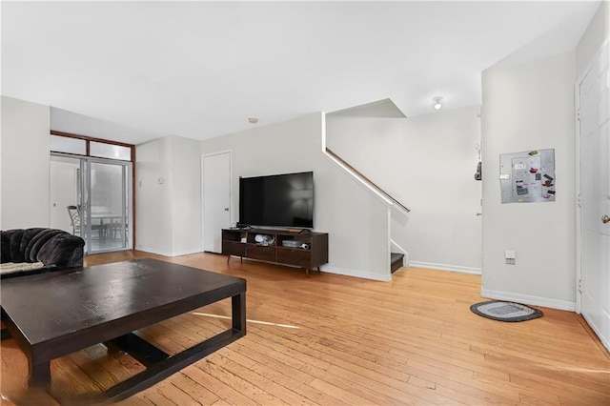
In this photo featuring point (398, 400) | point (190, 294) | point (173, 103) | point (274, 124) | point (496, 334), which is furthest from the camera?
point (274, 124)

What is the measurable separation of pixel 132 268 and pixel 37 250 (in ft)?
3.41

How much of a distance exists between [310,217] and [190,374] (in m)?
2.61

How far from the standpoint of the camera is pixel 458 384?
1.52 metres

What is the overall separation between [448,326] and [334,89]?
2730 millimetres

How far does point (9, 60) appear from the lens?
2.60 m

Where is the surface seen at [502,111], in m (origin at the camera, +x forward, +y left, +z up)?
(2.83, -2.01, 0.94)

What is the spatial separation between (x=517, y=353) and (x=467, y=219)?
2.43 metres

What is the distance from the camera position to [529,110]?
269cm

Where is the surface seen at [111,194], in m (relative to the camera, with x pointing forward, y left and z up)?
(5.88, 4.11, 0.17)

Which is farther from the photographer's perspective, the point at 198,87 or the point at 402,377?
the point at 198,87

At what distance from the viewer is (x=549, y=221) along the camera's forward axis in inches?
103

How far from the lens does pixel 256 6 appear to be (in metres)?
1.94

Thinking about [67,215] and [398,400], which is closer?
[398,400]

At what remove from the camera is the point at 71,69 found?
2783 mm

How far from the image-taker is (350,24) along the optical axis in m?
2.16

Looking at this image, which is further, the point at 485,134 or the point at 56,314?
the point at 485,134

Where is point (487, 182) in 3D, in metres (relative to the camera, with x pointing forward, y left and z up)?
(2.90, -1.91, 0.21)

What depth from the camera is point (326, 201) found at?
4.09 metres

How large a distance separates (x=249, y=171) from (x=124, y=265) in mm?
2728

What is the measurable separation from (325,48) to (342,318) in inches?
94.0

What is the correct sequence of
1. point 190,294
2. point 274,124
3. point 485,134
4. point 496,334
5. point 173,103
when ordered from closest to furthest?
point 190,294 → point 496,334 → point 485,134 → point 173,103 → point 274,124

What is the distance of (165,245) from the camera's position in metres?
5.47
